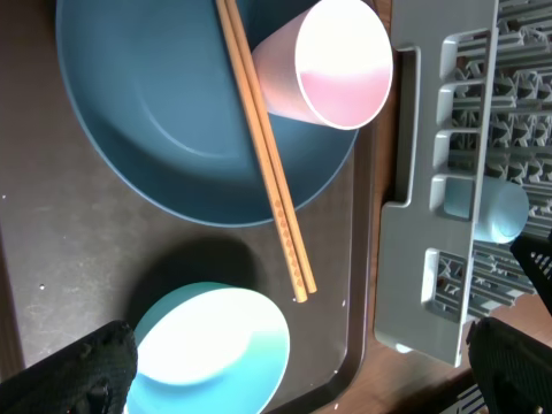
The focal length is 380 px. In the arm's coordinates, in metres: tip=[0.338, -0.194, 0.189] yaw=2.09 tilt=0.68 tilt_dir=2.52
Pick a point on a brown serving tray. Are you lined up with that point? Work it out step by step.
Brown serving tray: at (78, 253)
Where the gripper would land, going straight down: (126, 210)
Error right in the picture ≈ -0.031 m
Error up in the picture ≈ -0.025 m
Picture right, in the arm's axes = (cos(yaw), sin(yaw)) = (cos(2.09), sin(2.09)) = (-0.496, 0.868)
Picture up, in the arm's axes = (-sin(yaw), cos(yaw)) = (-0.868, -0.496)
Move = error right × picture right + error up × picture up = -0.031 × (-0.496, 0.868) + (-0.025) × (-0.868, -0.496) = (0.037, -0.015) m
Target = tip + move = (0.338, -0.194) + (0.037, -0.015) = (0.375, -0.209) m
Length of the move = √(0.037² + (-0.015)²) = 0.040 m
Lined up (within 0.02 m)? 0.040 ≥ 0.02, so no
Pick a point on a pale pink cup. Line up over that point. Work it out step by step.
Pale pink cup: at (323, 61)
Where the gripper would land, going straight down: (126, 210)
Error right in the picture ≈ 0.120 m
Error up in the picture ≈ 0.099 m
Picture right, in the arm's axes = (cos(yaw), sin(yaw)) = (cos(2.09), sin(2.09)) = (-0.496, 0.868)
Picture up, in the arm's axes = (-sin(yaw), cos(yaw)) = (-0.868, -0.496)
Move = error right × picture right + error up × picture up = 0.120 × (-0.496, 0.868) + 0.099 × (-0.868, -0.496) = (-0.145, 0.055) m
Target = tip + move = (0.338, -0.194) + (-0.145, 0.055) = (0.193, -0.139) m
Length of the move = √((-0.145)² + 0.055²) = 0.155 m
Lined up to begin with (within 0.02 m)? 0.155 ≥ 0.02, so no
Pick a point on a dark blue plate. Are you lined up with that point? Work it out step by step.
Dark blue plate: at (150, 82)
Where the gripper would land, going straight down: (126, 210)
Error right in the picture ≈ 0.020 m
Error up in the picture ≈ 0.083 m
Picture right, in the arm's axes = (cos(yaw), sin(yaw)) = (cos(2.09), sin(2.09)) = (-0.496, 0.868)
Picture up, in the arm's axes = (-sin(yaw), cos(yaw)) = (-0.868, -0.496)
Move = error right × picture right + error up × picture up = 0.020 × (-0.496, 0.868) + 0.083 × (-0.868, -0.496) = (-0.082, -0.024) m
Target = tip + move = (0.338, -0.194) + (-0.082, -0.024) = (0.256, -0.218) m
Length of the move = √((-0.082)² + (-0.024)²) = 0.085 m
Lined up (within 0.02 m)? 0.085 ≥ 0.02, so no
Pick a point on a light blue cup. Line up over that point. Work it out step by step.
Light blue cup: at (229, 386)
Where the gripper would land, going straight down: (126, 210)
Error right in the picture ≈ 0.063 m
Error up in the picture ≈ -0.151 m
Picture right, in the arm's axes = (cos(yaw), sin(yaw)) = (cos(2.09), sin(2.09)) = (-0.496, 0.868)
Picture up, in the arm's axes = (-sin(yaw), cos(yaw)) = (-0.868, -0.496)
Move = error right × picture right + error up × picture up = 0.063 × (-0.496, 0.868) + (-0.151) × (-0.868, -0.496) = (0.100, 0.130) m
Target = tip + move = (0.338, -0.194) + (0.100, 0.130) = (0.438, -0.064) m
Length of the move = √(0.100² + 0.130²) = 0.164 m
Lined up to begin with (within 0.02 m)? 0.164 ≥ 0.02, so no
